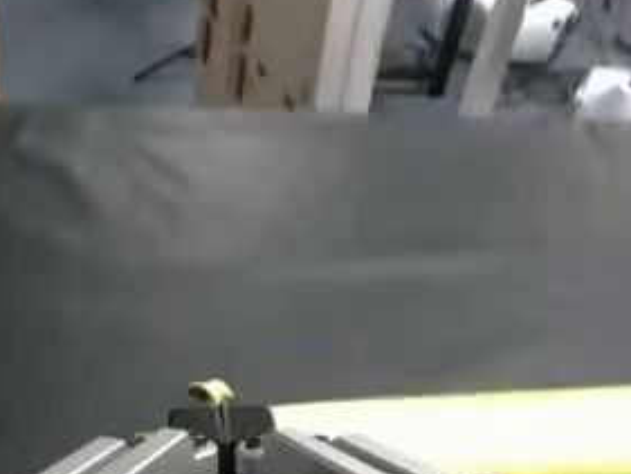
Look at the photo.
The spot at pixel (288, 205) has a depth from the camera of 503 mm.
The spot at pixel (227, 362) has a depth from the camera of 378 mm.
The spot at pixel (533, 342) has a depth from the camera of 439 mm.
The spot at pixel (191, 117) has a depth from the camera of 576 mm.
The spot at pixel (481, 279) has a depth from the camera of 477 mm.
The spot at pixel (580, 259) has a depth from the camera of 515 mm.
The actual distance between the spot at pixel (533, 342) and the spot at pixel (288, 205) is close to 173 mm.
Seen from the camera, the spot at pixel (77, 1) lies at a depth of 2988 mm.
